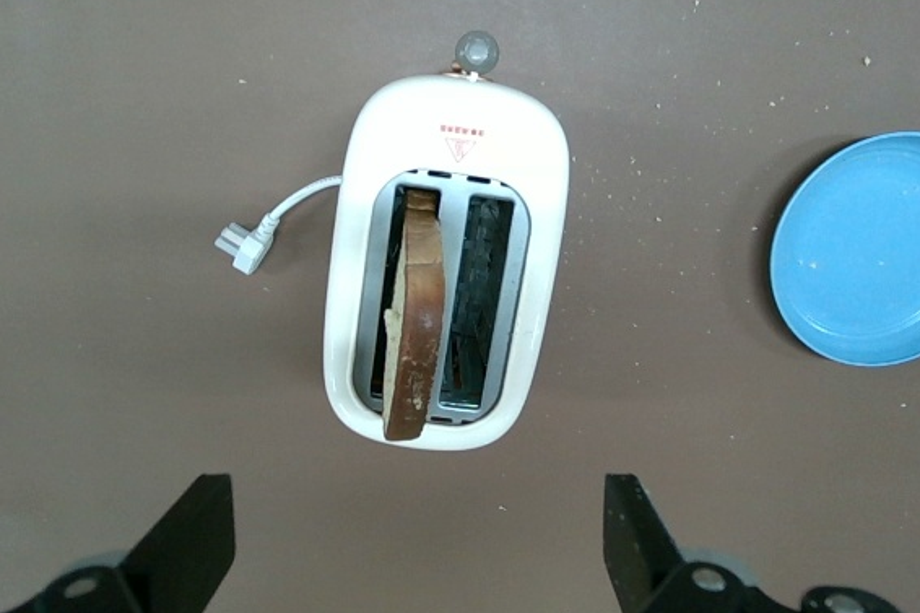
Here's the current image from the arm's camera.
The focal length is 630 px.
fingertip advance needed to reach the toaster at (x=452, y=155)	19 cm
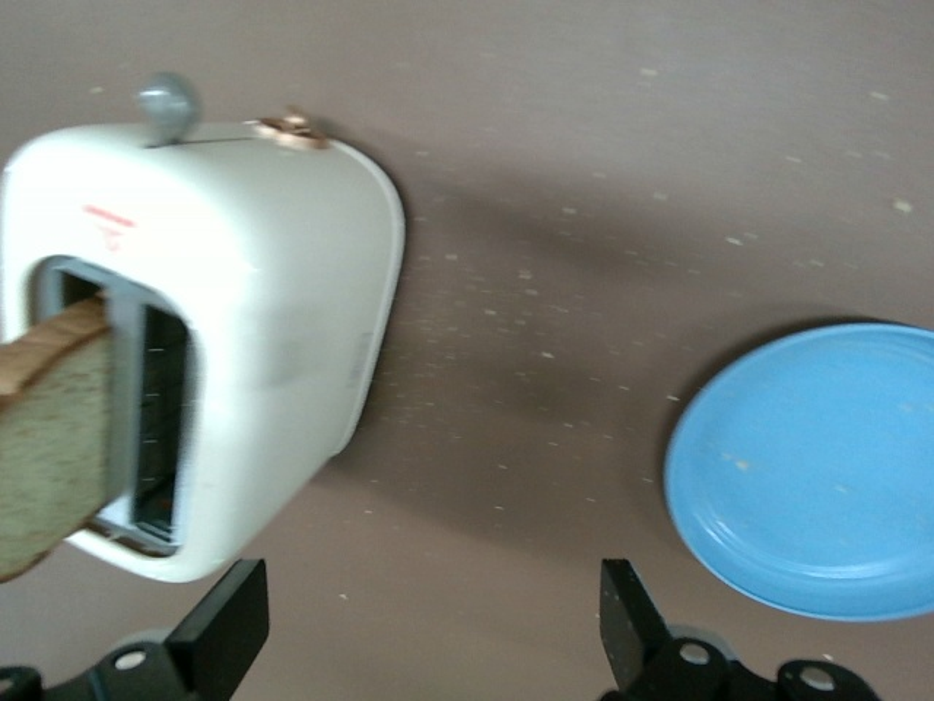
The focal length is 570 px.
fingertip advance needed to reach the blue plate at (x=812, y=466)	18 cm
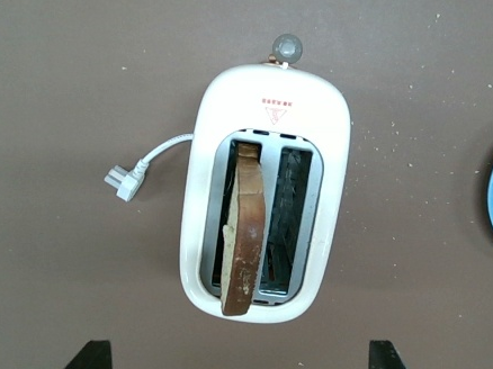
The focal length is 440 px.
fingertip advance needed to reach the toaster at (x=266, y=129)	19 cm
